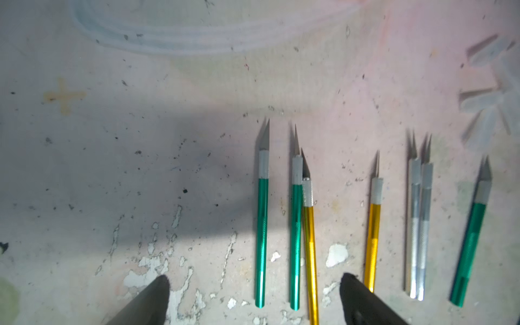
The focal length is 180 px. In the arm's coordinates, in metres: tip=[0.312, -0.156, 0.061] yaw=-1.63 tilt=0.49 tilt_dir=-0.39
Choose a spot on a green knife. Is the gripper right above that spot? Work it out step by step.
Green knife: at (262, 225)
Going straight down, the gripper lands at: (244, 242)
Gap right in the image: about 0.013 m
Gap up in the image: about 0.013 m
Image right, in the arm's axes = (cos(yaw), sin(yaw)) = (cos(-1.63), sin(-1.63)) = (-0.059, -0.998)
Image up, in the arm's axes = (-sin(yaw), cos(yaw)) = (0.998, -0.059)
Move = gap right * image right + gap up * image up = 0.013 * (-0.059, -0.998) + 0.013 * (0.998, -0.059) = (0.012, -0.014) m
New position = tip + move = (0.312, -0.156) + (0.012, -0.014) = (0.324, -0.170) m
Length of the move = sqrt(0.012^2 + (-0.014)^2) = 0.018 m
Lined up (within 0.02 m)? 0.018 < 0.02, so yes
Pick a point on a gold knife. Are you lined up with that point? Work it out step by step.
Gold knife: at (372, 233)
Going straight down, the gripper lands at: (244, 242)
Gap right in the image: about 0.107 m
Gap up in the image: about 0.002 m
Image right, in the arm's axes = (cos(yaw), sin(yaw)) = (cos(-1.63), sin(-1.63)) = (-0.059, -0.998)
Image up, in the arm's axes = (-sin(yaw), cos(yaw)) = (0.998, -0.059)
Move = gap right * image right + gap up * image up = 0.107 * (-0.059, -0.998) + 0.002 * (0.998, -0.059) = (-0.004, -0.107) m
New position = tip + move = (0.312, -0.156) + (-0.004, -0.107) = (0.308, -0.263) m
Length of the move = sqrt((-0.004)^2 + (-0.107)^2) = 0.107 m
Lined up (within 0.02 m)? 0.107 >= 0.02, so no
